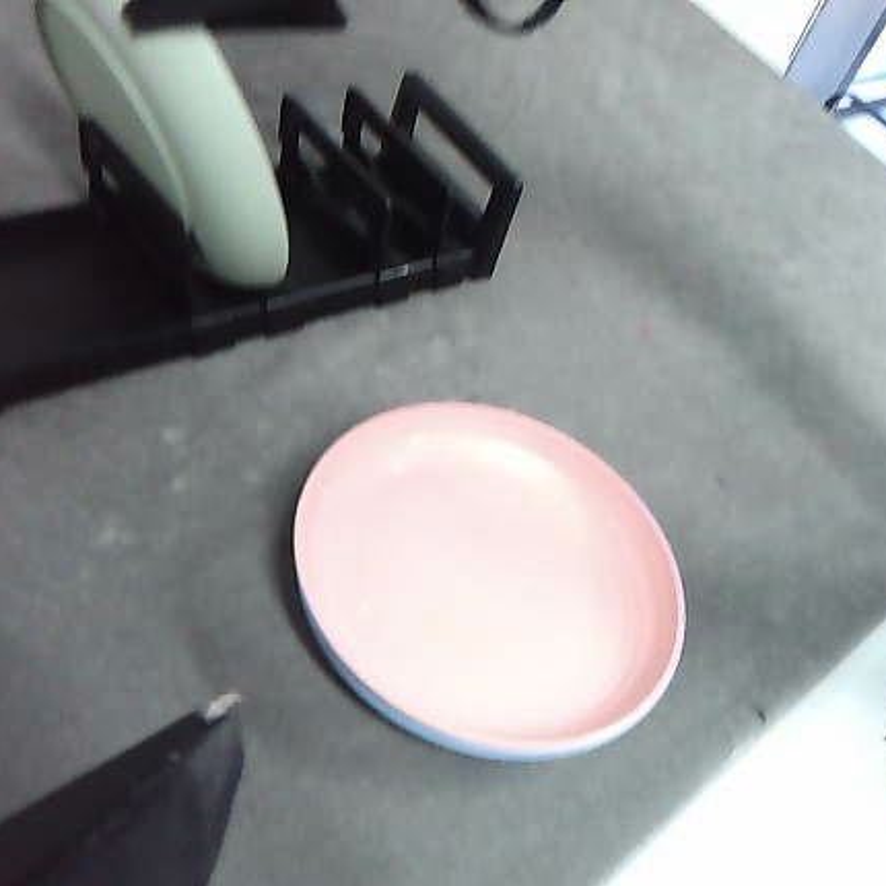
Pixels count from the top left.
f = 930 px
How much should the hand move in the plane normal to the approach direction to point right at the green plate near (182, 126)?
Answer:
left: 16.0 cm and up: 7.8 cm
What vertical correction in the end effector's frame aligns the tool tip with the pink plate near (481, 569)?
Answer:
down: 13.6 cm
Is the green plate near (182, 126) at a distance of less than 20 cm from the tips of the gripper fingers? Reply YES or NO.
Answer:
NO
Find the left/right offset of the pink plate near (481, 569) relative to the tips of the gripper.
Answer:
left: 4.8 cm
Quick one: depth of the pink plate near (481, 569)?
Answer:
48.7 cm
